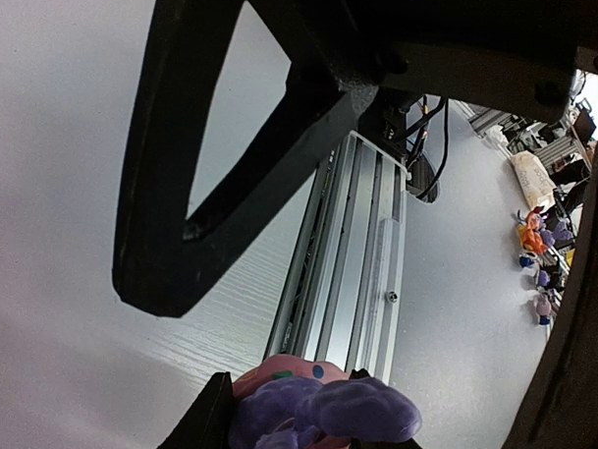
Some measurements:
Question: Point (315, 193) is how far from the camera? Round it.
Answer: 31 centimetres

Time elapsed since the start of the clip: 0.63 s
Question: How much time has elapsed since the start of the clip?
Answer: 0.63 s

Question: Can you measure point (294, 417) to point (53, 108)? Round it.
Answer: 27 centimetres

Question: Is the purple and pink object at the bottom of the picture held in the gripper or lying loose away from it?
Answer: held in the gripper

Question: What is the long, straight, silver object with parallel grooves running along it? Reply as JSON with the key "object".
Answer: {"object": "metal rail"}

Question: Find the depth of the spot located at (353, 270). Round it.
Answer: 29 centimetres

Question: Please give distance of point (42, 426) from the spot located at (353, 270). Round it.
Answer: 26 centimetres

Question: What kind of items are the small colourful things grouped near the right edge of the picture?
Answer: small toy figures

